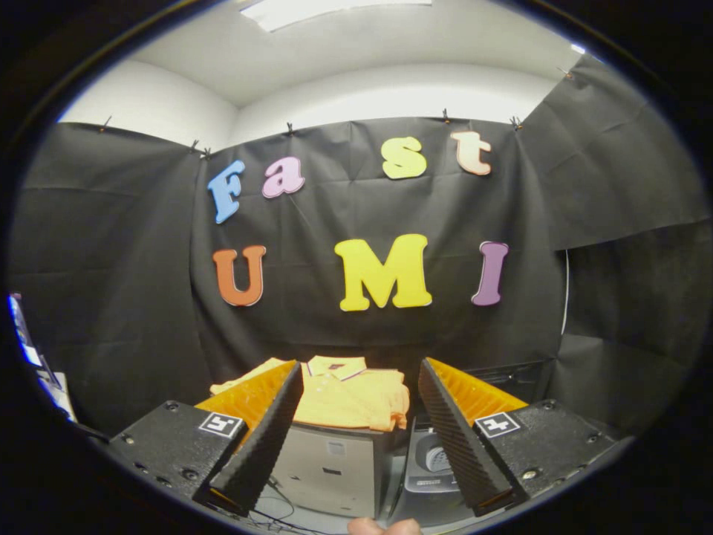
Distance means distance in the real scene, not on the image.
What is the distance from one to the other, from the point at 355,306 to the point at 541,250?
2.505 feet

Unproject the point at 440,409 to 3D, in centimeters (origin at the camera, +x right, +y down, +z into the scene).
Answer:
(4.0, 7.8, 9.0)

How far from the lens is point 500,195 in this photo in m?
0.774

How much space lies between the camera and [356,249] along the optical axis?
87.2 centimetres

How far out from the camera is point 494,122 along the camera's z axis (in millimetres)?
801

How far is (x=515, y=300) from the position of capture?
76.7 cm

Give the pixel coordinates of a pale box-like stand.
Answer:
(327, 469)

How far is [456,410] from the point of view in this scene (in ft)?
0.253

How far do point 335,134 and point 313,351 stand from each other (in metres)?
1.126

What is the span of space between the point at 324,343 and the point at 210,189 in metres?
1.088

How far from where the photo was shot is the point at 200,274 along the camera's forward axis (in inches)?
39.35

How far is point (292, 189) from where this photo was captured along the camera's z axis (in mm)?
978

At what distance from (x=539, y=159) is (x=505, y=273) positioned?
1.933ft

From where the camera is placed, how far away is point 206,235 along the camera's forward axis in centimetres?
103.4

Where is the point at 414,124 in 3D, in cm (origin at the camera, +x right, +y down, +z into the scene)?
(25.9, -76.6, 89.7)

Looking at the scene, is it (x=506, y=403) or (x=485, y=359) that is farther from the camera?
(x=485, y=359)

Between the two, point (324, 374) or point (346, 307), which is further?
point (346, 307)

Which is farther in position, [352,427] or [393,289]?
[393,289]
